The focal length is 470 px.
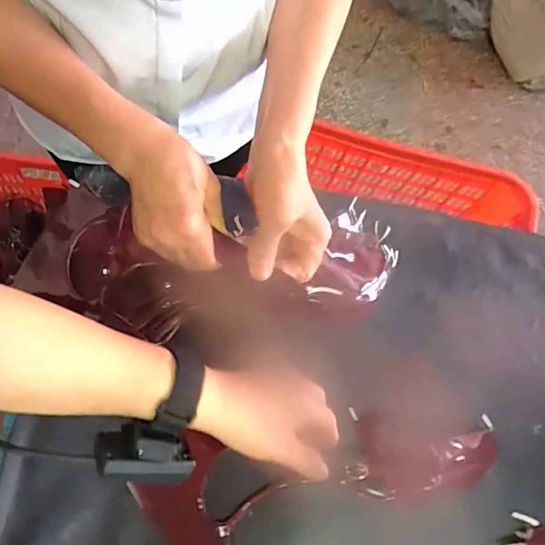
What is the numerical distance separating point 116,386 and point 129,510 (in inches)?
8.86

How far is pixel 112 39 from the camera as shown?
14.51 inches

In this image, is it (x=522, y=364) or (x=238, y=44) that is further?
(x=522, y=364)

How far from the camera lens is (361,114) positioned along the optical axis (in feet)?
4.871

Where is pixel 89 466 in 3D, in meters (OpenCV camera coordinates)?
(-0.190, 0.196, 0.461)

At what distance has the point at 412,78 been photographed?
1.504 m

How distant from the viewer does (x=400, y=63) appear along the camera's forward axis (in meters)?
1.533

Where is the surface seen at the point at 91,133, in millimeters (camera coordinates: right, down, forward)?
(-151, -114, 361)

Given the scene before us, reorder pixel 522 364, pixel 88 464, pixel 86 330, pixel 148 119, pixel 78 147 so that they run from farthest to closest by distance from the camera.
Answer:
pixel 522 364 → pixel 78 147 → pixel 88 464 → pixel 148 119 → pixel 86 330

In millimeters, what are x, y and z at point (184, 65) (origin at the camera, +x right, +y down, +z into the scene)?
(-81, -182, 397)

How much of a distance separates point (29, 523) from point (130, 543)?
0.336 feet

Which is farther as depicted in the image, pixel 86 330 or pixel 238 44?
pixel 238 44

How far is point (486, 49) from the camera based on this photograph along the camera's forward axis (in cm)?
155.8

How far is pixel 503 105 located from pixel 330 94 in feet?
1.668

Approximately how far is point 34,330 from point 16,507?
281 mm

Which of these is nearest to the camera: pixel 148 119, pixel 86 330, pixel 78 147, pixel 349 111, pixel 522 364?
pixel 86 330

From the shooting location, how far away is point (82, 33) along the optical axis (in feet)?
1.206

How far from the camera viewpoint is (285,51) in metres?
0.411

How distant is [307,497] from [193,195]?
315 mm

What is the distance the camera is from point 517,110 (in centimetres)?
154.2

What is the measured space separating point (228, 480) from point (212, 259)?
0.235m

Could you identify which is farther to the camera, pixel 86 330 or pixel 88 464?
pixel 88 464

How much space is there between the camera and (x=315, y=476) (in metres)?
0.413
